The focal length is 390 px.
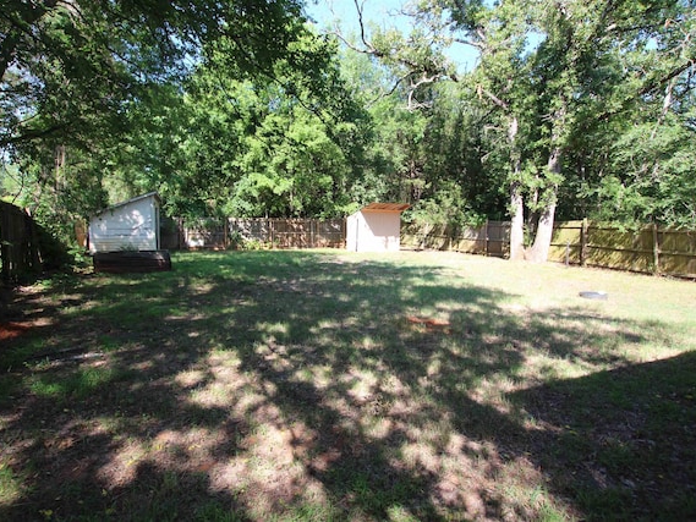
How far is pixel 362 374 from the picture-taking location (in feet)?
12.3

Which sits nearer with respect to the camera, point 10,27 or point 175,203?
point 10,27

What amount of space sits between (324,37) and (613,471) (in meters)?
7.36

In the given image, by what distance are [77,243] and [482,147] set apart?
18.5 m

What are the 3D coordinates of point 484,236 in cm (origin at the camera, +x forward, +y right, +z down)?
(1919, 678, -121)

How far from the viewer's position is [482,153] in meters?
20.8

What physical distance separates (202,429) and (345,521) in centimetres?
128

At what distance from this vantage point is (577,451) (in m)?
2.49

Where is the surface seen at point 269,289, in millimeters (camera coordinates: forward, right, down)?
(8155, -1622, 584)

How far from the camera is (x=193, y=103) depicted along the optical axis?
8014mm

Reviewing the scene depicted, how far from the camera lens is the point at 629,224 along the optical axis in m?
11.8

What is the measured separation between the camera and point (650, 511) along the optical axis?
1913 millimetres

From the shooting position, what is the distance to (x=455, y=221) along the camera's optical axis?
20713 mm

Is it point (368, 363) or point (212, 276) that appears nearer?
point (368, 363)

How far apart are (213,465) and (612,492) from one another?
2.25 m

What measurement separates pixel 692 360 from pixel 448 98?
20569 millimetres

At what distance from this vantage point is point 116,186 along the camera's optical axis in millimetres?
24952

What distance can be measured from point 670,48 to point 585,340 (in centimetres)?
1202

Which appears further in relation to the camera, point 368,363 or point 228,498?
point 368,363

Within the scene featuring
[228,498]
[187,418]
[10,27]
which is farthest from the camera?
[10,27]

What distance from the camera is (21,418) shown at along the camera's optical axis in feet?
9.21

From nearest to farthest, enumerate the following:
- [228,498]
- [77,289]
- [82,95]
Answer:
[228,498]
[82,95]
[77,289]

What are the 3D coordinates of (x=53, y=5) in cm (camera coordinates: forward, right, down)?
(533, -396, -344)
